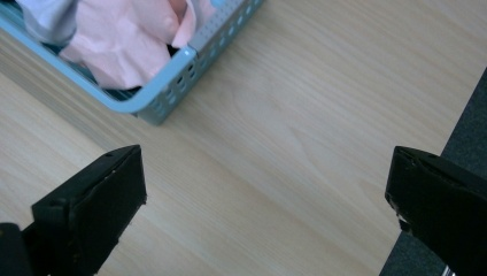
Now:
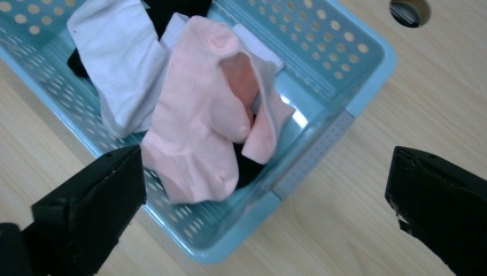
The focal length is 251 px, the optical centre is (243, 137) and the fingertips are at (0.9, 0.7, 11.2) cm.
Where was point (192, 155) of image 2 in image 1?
[123, 51]
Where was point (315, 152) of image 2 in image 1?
[225, 7]
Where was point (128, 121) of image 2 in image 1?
[54, 24]
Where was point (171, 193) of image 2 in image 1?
[100, 79]
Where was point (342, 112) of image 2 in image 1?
out of view
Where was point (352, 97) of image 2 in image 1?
out of view
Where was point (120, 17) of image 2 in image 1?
out of view
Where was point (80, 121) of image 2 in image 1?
out of view
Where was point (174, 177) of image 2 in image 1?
[103, 67]
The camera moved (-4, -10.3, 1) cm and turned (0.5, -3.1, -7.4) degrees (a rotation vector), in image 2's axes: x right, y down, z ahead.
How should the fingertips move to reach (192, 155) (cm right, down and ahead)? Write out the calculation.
Match in image 1: (123, 51)
Lens distortion: small
With the camera's turn undone = (123, 51) rotated by (-0.5, 3.1, 7.4) degrees = (151, 42)
Shift in y = 42 - 155 = -113 px
Pixels from centre = 42 - 137 = -95 px
Depth = (focal length · move down - pixels from centre · move ahead) / shift = (251 · (-10.3) - (-95) · 1) / (-113) = (-2585.3 - (-95)) / (-113) = -2490.3 / (-113) = 22.0 cm
Right of the camera = (x - centre x) · depth / focal length = (192 - 243) · 22.0 / 251 = -4.5 cm
Down from the camera = (y - centre y) · depth / focal length = (155 - 137) · 22.0 / 251 = 1.6 cm
From the fingertips = (right, down, depth) - fingertips = (-4.5, 1.6, 22.0) - (0.9, 0.7, 11.2) = (-5.4, 0.9, 10.8) cm
Between the fingers? no
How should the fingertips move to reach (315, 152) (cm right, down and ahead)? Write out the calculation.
Match in image 1: (225, 7)
Lens distortion: small
With the camera's turn undone = (225, 7) rotated by (-0.5, 3.1, 7.4) degrees = (255, 9)
Shift in y = 9 - 152 = -143 px
Pixels from centre = 9 - 137 = -128 px
Depth = (focal length · move down - pixels from centre · move ahead) / shift = (251 · (-10.3) - (-128) · 1) / (-143) = (-2585.3 - (-128)) / (-143) = -2457.3 / (-143) = 17.2 cm
Right of the camera = (x - centre x) · depth / focal length = (315 - 243) · 17.2 / 251 = 4.9 cm
Down from the camera = (y - centre y) · depth / focal length = (152 - 137) · 17.2 / 251 = 1.0 cm
From the fingertips = (right, down, depth) - fingertips = (4.9, 1.0, 17.2) - (0.9, 0.7, 11.2) = (4.0, 0.3, 6.0) cm
Between the fingers? no
